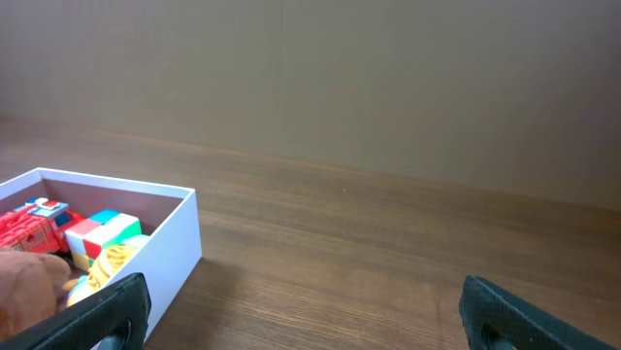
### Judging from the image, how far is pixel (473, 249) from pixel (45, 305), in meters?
About 0.466 m.

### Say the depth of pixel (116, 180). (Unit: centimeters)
About 34.2 cm.

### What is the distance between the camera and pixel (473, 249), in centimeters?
About 42.6 cm.

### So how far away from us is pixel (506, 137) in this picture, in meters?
About 0.544 m.

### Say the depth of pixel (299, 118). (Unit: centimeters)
About 61.4 cm.

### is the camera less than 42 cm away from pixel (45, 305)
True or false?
True.

